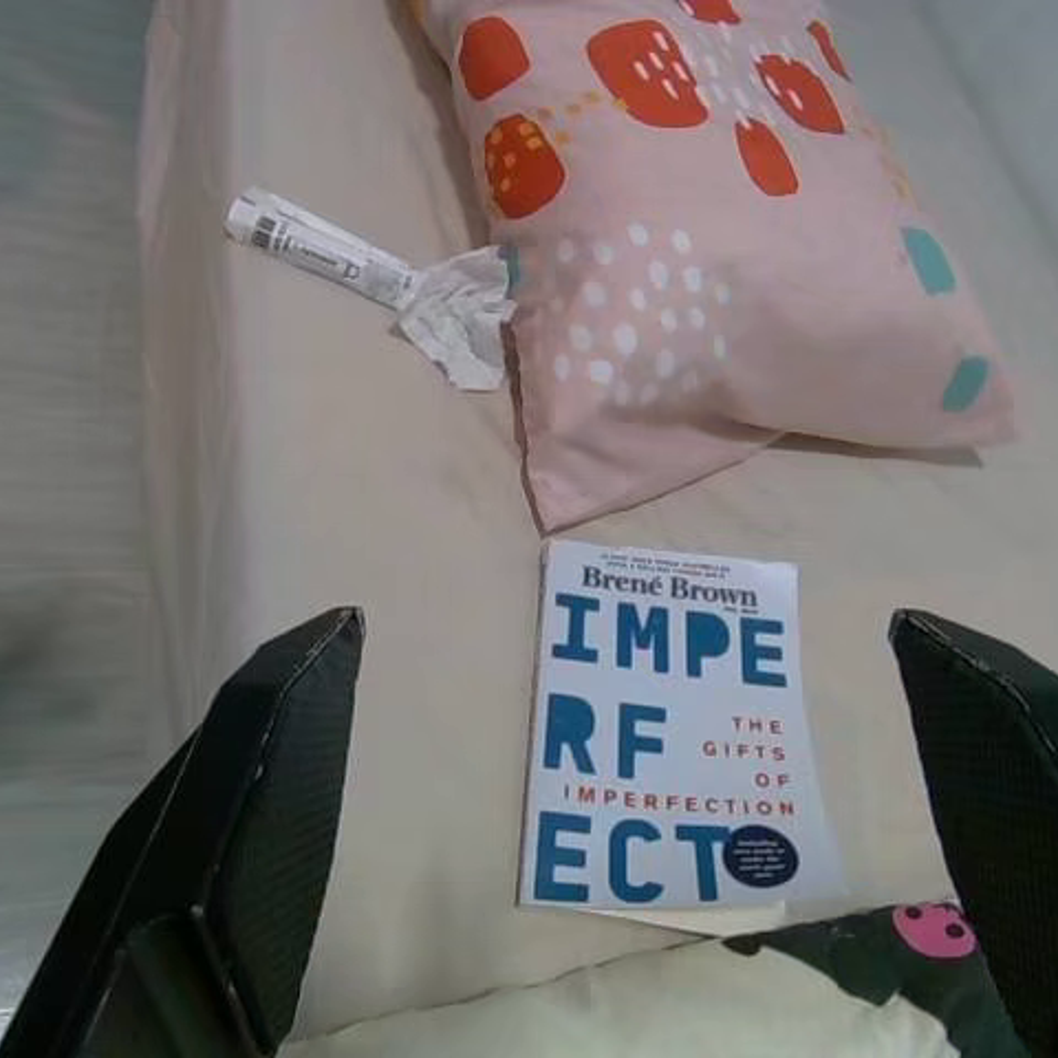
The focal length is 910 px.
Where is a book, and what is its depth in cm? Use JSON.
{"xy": [666, 728], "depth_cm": 48.1}
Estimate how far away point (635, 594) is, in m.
0.524
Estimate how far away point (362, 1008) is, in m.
0.377
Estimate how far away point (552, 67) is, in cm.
57.6
